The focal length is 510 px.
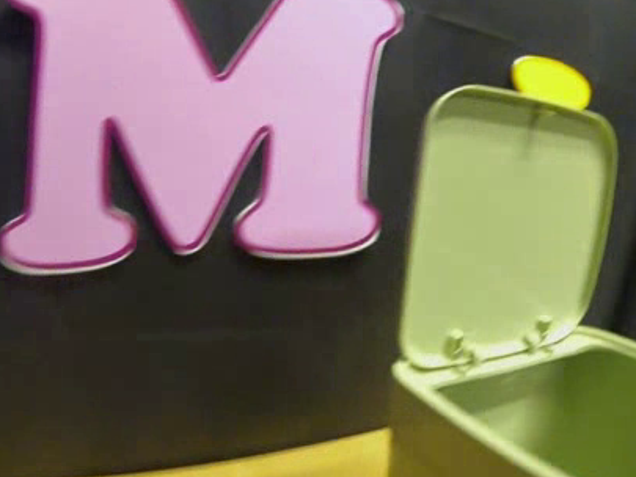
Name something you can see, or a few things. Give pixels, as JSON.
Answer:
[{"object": "garbage bin", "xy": [562, 466]}]

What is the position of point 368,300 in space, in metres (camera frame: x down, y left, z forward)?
(0.075, -0.054, 0.534)

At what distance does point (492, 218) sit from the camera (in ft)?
1.050

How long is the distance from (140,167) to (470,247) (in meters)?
0.277

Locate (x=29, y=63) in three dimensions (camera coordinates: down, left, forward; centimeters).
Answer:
(-17.5, 23.8, 35.1)

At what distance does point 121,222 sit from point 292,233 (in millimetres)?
160

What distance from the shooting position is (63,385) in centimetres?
43.7

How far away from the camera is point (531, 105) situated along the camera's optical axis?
31.9cm

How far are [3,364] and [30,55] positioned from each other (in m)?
0.326

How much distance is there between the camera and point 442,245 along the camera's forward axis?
308mm

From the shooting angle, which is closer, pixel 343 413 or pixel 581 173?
pixel 581 173

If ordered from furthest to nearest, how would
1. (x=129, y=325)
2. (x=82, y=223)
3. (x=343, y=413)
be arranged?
(x=343, y=413)
(x=129, y=325)
(x=82, y=223)

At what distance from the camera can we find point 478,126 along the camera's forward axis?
304mm

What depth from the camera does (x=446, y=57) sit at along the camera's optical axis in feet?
1.640

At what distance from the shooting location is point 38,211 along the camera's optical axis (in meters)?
0.384

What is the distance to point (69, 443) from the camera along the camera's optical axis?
1.498ft

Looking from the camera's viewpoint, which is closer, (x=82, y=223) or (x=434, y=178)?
(x=434, y=178)

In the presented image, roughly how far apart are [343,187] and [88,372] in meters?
0.326
